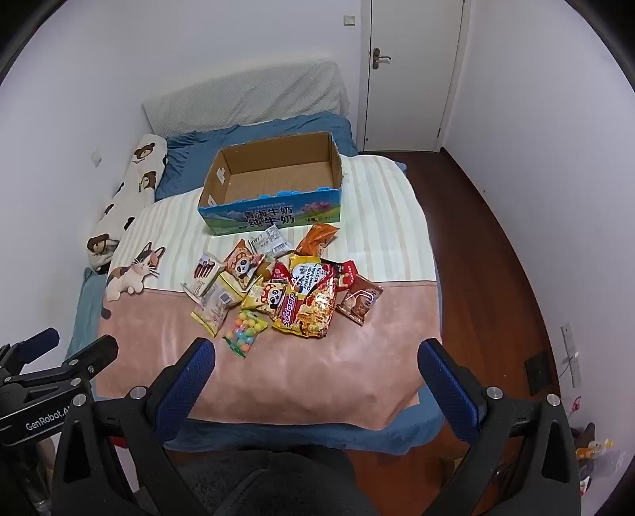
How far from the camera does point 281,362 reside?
44.9cm

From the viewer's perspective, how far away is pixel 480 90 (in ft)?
3.871

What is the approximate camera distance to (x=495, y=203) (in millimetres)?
1501

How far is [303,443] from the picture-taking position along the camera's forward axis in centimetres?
59.5

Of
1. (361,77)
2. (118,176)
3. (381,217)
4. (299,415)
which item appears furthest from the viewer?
(361,77)

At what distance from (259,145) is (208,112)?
1.312 meters

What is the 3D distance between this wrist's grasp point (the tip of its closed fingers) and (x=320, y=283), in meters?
0.347

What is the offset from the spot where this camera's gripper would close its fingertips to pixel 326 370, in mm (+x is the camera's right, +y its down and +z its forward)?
(21, 157, 309)

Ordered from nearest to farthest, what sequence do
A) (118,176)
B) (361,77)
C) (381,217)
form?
(381,217), (118,176), (361,77)

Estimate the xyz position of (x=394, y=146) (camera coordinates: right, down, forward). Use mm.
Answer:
(743, -1140, 2012)

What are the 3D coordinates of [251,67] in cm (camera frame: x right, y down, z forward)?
(-43.9, -138.7, 122.7)

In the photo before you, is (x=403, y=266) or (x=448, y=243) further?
(x=448, y=243)

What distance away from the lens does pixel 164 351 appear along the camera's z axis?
457 mm

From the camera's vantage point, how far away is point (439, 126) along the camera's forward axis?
71.10 inches

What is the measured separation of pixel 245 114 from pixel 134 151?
867mm

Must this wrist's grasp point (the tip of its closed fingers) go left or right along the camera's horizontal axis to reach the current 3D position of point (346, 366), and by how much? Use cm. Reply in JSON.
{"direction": "right", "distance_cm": 5.8}

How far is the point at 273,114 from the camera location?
155.2cm

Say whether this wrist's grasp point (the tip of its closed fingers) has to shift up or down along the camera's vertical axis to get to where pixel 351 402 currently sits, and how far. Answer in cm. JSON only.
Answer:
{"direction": "down", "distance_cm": 22.3}

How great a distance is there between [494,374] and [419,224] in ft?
3.847

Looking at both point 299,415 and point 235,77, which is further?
point 235,77

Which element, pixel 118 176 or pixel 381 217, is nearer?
pixel 381 217

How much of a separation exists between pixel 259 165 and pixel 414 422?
890 millimetres

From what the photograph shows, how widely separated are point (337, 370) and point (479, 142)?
80.68 inches

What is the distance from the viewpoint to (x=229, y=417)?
0.441m

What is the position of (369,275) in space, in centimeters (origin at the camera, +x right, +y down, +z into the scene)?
(11.3, 1.5, 50.2)

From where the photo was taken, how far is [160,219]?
0.623m

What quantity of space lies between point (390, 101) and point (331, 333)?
6.470 ft
